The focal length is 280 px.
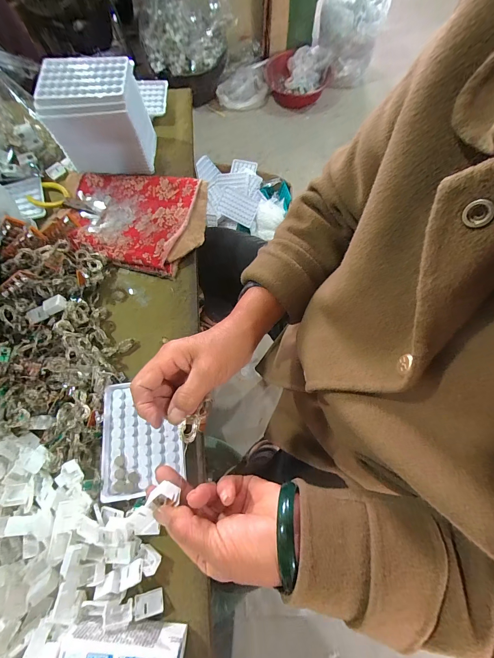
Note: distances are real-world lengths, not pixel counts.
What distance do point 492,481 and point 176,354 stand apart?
9.22 inches

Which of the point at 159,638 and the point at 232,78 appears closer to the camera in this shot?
the point at 159,638

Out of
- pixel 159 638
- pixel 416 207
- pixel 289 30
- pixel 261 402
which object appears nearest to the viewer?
pixel 416 207

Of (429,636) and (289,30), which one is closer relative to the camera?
(429,636)

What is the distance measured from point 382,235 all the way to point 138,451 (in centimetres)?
33.3

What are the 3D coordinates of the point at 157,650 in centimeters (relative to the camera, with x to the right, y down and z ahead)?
(-8.0, 28.9, 25.3)

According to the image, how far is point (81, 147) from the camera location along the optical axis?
43.2cm

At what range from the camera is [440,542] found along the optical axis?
207mm

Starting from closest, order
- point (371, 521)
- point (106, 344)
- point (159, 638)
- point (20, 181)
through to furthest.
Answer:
point (371, 521) < point (159, 638) < point (106, 344) < point (20, 181)

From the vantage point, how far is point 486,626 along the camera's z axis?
0.619ft

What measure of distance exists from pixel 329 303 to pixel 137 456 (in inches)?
10.88

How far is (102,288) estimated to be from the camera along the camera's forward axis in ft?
1.364

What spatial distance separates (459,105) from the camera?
0.488ft

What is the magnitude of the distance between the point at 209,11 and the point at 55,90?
54.31 inches

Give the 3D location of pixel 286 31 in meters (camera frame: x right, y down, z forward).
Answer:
(0.194, -1.455, 1.382)

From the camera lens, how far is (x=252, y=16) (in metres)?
1.342

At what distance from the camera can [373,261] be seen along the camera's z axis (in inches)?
7.89

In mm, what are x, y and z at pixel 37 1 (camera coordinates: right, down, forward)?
(-798, -1253, 1079)

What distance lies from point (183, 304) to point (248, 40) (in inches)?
70.12

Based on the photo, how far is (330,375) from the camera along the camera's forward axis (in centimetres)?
24.6

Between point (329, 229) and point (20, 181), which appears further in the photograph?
point (20, 181)

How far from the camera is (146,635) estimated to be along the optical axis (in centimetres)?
26.7

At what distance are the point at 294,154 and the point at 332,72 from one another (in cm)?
48.0
